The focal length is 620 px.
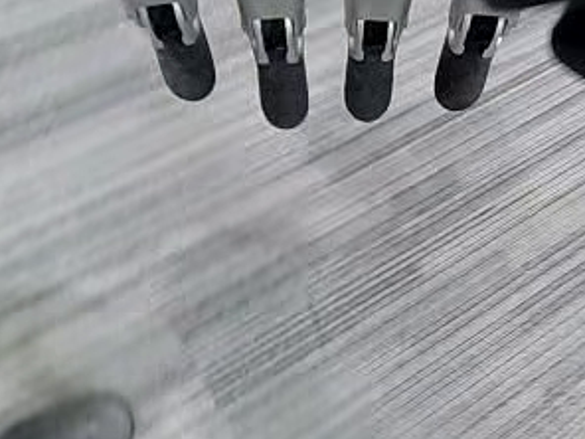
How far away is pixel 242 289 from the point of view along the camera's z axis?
0.55 meters

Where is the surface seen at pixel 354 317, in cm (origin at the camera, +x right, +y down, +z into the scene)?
(5.7, 8.9, 56.9)

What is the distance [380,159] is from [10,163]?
0.32 metres

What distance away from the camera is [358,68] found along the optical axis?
17.6 cm

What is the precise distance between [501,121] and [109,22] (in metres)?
0.39

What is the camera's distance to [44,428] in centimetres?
50.1

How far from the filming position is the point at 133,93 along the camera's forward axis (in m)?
0.54

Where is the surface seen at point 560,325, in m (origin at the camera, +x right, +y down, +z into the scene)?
(0.268, 0.106, 0.614)

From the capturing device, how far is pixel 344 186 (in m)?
0.58

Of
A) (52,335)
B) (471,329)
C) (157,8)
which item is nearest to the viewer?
(157,8)

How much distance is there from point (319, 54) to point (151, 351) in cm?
31.1

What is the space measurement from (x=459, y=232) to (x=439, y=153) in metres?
0.08

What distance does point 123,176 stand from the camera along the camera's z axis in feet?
1.75

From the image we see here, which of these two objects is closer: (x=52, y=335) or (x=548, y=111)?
(x=52, y=335)

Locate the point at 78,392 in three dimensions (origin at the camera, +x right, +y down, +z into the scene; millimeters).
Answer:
(-171, 138, 513)

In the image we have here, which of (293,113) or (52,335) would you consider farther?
(52,335)

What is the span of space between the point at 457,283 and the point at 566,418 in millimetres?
169

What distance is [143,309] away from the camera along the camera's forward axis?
1.734 ft

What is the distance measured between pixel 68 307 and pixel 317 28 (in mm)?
338

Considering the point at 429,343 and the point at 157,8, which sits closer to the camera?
the point at 157,8

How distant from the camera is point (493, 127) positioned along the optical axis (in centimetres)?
62.6

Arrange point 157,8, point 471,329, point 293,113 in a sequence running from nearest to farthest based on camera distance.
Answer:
point 157,8
point 293,113
point 471,329

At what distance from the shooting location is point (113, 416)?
51.7cm
